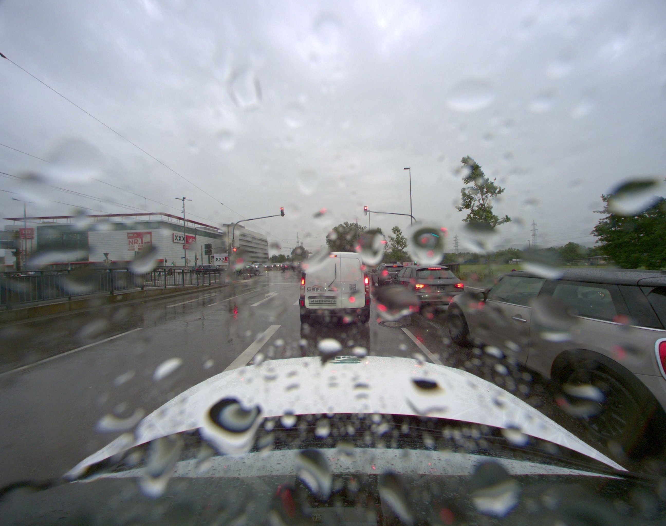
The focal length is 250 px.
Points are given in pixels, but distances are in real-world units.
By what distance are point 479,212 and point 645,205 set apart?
3003 centimetres

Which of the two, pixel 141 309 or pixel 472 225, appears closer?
pixel 141 309

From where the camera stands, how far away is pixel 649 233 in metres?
30.1

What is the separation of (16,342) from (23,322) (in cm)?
61

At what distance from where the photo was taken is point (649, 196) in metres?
26.2

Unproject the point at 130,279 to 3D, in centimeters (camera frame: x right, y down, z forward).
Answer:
(-843, 72, 1016)

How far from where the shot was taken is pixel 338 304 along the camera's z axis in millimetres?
5830

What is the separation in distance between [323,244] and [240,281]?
17.4m

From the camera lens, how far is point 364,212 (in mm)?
22943

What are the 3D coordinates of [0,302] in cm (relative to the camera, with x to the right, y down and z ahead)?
(-847, 101, 626)

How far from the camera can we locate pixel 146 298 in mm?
10493

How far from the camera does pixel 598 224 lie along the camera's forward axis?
3352cm

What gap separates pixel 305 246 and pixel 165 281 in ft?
32.4

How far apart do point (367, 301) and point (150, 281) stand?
10.5m

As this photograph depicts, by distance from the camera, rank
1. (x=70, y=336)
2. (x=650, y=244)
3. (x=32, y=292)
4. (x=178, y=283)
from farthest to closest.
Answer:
(x=650, y=244) → (x=178, y=283) → (x=70, y=336) → (x=32, y=292)

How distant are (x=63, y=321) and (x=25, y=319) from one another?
676mm

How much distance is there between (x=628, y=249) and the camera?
2769 cm

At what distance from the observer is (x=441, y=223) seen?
22324 millimetres

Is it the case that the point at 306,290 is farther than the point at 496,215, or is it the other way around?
the point at 496,215

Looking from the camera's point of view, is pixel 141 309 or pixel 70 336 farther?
pixel 141 309

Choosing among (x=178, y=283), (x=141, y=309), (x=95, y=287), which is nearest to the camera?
(x=95, y=287)

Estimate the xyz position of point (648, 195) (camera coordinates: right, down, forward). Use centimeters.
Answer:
(3707, -778, 2972)

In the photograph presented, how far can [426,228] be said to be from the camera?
22.9 meters
